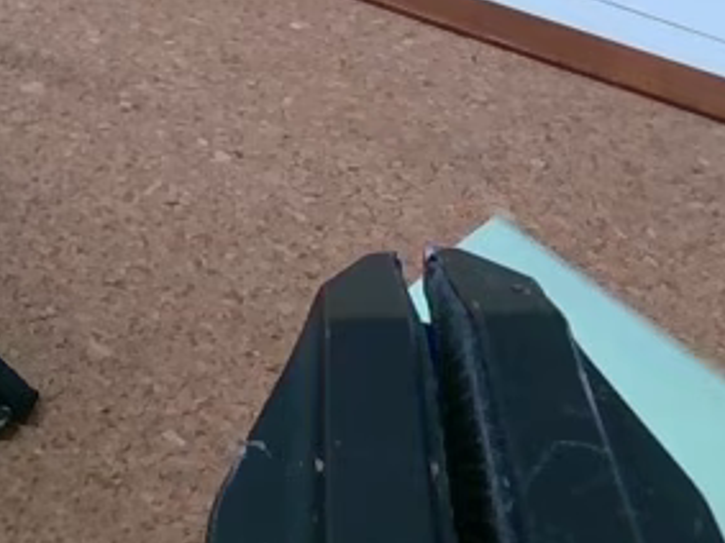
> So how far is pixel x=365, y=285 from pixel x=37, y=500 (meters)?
0.112 meters
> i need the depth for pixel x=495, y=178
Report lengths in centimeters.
24.2 centimeters
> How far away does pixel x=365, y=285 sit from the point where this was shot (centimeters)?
8.5 centimeters
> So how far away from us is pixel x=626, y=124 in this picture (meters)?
0.261 meters
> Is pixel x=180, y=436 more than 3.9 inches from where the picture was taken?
Yes
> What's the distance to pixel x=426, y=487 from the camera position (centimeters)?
6.5 centimeters
